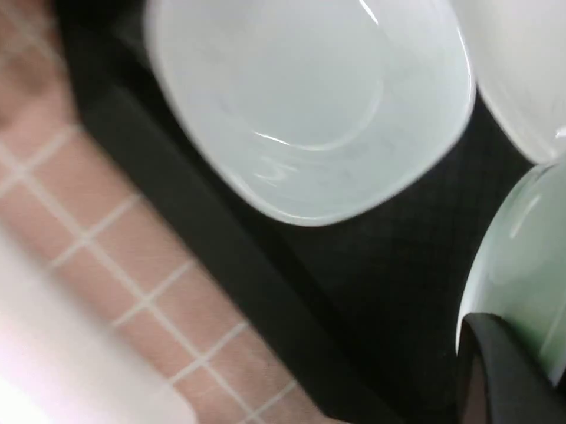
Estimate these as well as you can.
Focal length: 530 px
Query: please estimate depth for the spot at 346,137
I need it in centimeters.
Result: about 25.7 centimeters
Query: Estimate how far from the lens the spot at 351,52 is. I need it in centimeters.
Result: about 24.8 centimeters
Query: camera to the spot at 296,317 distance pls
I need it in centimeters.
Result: about 24.9 centimeters
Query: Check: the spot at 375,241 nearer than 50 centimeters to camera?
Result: yes
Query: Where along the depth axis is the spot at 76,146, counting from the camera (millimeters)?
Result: about 245 millimeters
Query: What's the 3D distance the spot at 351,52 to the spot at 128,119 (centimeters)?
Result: about 10.5 centimeters
